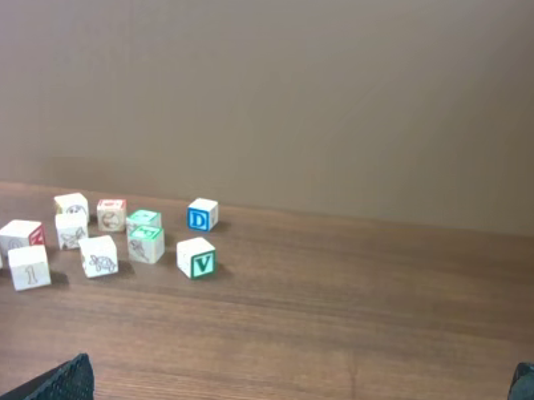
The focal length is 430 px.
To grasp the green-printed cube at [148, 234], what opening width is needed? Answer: Close to 3.7 centimetres.
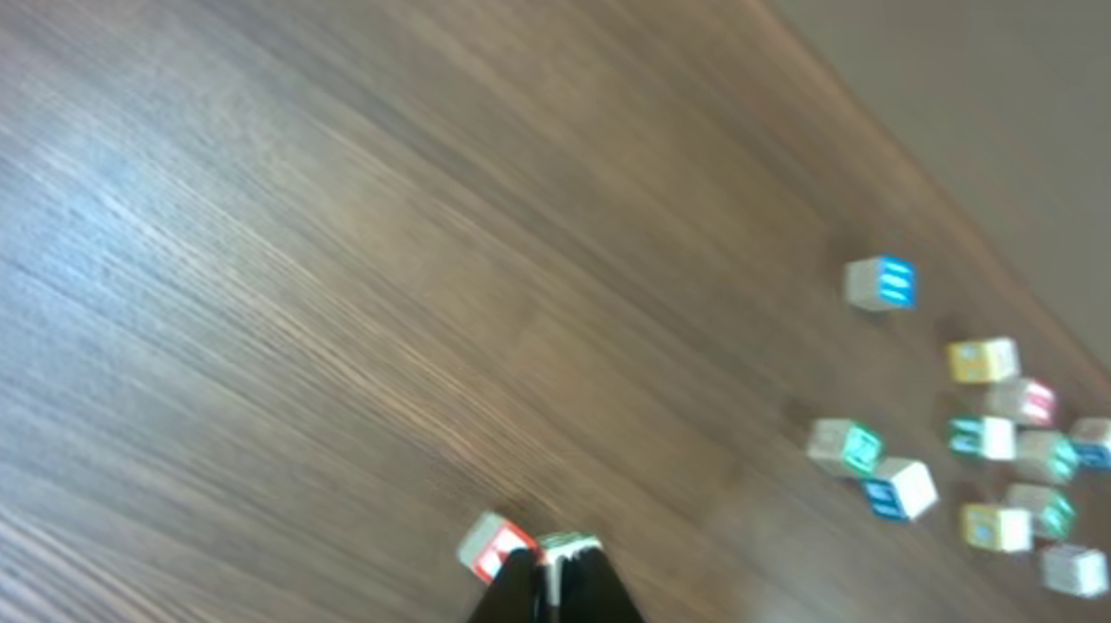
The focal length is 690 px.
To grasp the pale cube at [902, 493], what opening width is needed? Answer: Close to 4.5 centimetres.
